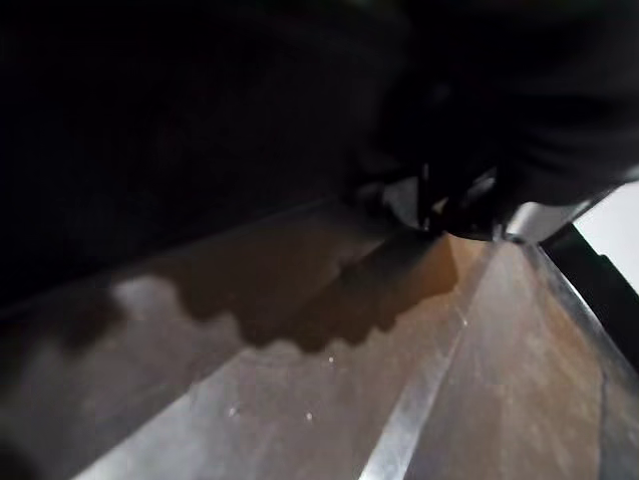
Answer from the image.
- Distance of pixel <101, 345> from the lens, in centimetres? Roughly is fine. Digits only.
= 7
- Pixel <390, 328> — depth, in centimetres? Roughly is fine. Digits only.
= 11
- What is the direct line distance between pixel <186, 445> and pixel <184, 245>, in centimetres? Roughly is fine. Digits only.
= 4
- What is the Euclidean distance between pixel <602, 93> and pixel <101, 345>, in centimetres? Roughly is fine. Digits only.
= 13
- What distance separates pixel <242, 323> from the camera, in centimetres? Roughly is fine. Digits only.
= 9
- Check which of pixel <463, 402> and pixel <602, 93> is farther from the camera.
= pixel <463, 402>
